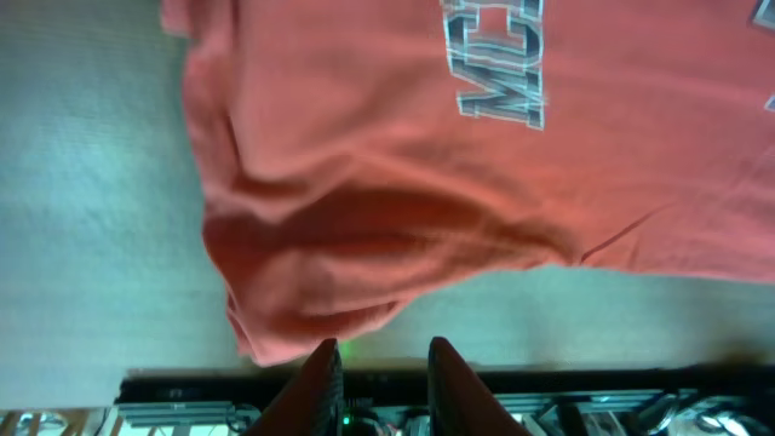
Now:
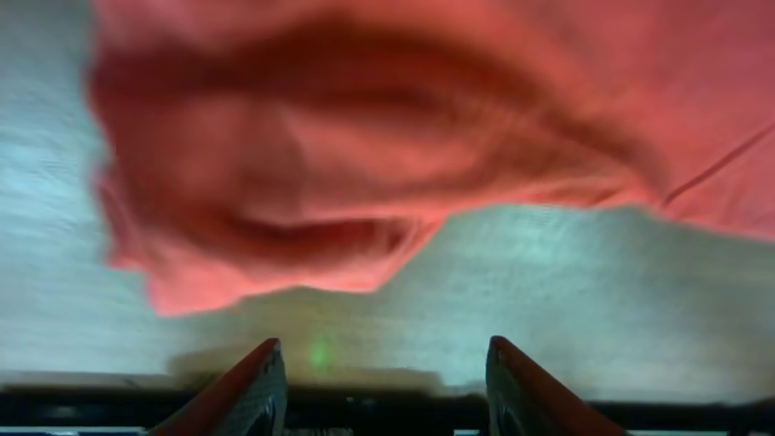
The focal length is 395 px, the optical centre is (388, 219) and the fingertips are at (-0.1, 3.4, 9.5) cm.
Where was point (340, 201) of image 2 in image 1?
[357, 299]
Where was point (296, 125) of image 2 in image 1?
[328, 263]
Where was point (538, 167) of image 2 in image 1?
[481, 261]
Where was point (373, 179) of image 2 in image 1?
[376, 285]
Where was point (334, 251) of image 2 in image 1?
[354, 321]
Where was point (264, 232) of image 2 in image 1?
[314, 318]
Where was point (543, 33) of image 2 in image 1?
[480, 183]
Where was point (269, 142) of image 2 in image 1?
[314, 274]
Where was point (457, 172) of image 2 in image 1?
[427, 272]
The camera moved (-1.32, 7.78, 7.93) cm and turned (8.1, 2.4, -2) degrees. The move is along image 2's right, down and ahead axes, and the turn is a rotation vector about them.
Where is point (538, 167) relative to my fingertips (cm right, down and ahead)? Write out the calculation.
Same point in image 1: (481, 261)
Lens distortion: small
With the camera's turn undone = (481, 261) rotated by (-8.1, -2.4, 2) degrees = (463, 321)
Parallax in y = 321 - 167 = 154 px
Pixels from centre = 321 - 219 = 102 px
Depth = (focal length * move down - pixels from centre * move ahead) / parallax = (395 * 7.78 - 102 * 7.93) / 154 = (3073.1 - 808.86) / 154 = 2264.24 / 154 = 14.7 cm
Right of the camera = (x - centre x) * depth / focal length = (538 - 388) * 14.7 / 395 = 5.6 cm
Down from the camera = (y - centre y) * depth / focal length = (167 - 219) * 14.7 / 395 = -1.9 cm
From the fingertips = (right, down, depth) - fingertips = (5.6, -1.9, 14.7) - (-0.1, 3.4, 9.5) = (5.7, -5.3, 5.2) cm
Between the fingers? no
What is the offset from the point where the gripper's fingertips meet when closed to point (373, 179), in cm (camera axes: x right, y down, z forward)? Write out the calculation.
Same point in image 1: (376, 285)
Lens distortion: small
With the camera's turn undone = (376, 285) rotated by (-8.1, -2.4, 2) degrees = (355, 344)
Parallax in y = 344 - 179 = 165 px
Pixels from centre = 344 - 219 = 125 px
Depth = (focal length * move down - pixels from centre * move ahead) / parallax = (395 * 7.78 - 125 * 7.93) / 165 = (3073.1 - 991.25) / 165 = 2081.85 / 165 = 12.6 cm
Right of the camera = (x - centre x) * depth / focal length = (373 - 388) * 12.6 / 395 = -0.5 cm
Down from the camera = (y - centre y) * depth / focal length = (179 - 219) * 12.6 / 395 = -1.3 cm
From the fingertips = (right, down, depth) - fingertips = (-0.5, -1.3, 12.6) - (-0.1, 3.4, 9.5) = (-0.4, -4.7, 3.1) cm
Between the fingers? no
